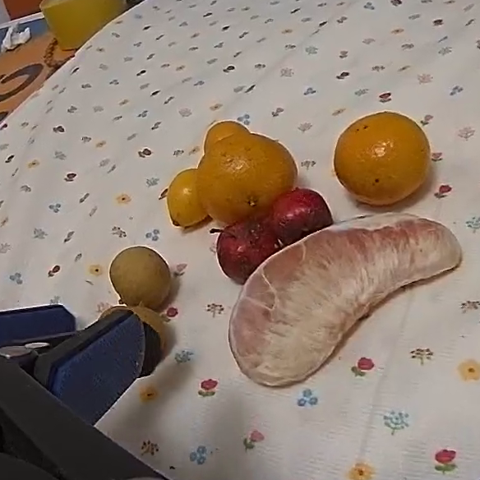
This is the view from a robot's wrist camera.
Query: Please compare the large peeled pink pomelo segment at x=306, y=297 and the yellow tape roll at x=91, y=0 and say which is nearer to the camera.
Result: The large peeled pink pomelo segment is closest.
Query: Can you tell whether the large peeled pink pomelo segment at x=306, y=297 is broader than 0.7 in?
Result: yes
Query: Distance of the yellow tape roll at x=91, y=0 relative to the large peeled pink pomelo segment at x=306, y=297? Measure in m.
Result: approx 0.437 m
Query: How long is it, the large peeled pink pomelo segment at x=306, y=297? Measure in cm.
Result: Best guess, 8.5 cm.
